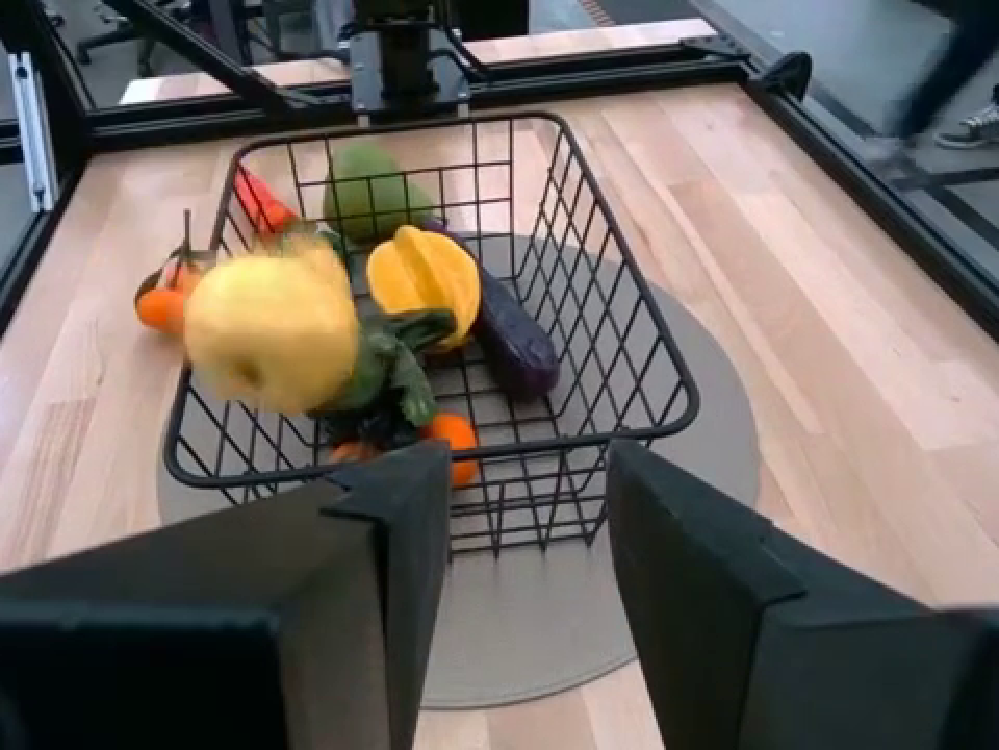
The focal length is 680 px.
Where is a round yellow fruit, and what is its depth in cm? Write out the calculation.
Position in the image: (271, 313)
Edges: (270, 257), (270, 409)
Apparent size = 409 − 257 = 152 px
Real size ≈ 6.2 cm
Depth = focal length × real size / apparent size = 680 × 6.2 / 152 = 27.7 cm
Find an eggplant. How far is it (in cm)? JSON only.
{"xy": [517, 344], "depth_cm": 40.4}
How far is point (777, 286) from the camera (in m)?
0.504
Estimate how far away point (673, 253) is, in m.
0.540
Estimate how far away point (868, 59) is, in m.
2.549
